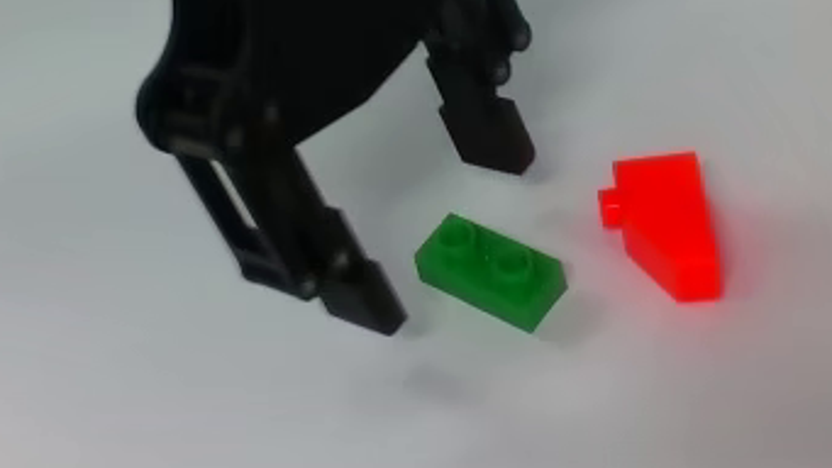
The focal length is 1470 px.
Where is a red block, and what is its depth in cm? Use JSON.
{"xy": [664, 223], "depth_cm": 32.7}
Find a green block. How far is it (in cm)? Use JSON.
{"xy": [491, 271], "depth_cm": 33.5}
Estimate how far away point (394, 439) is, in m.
0.319
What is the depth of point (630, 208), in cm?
33.2
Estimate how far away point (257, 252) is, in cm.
30.1
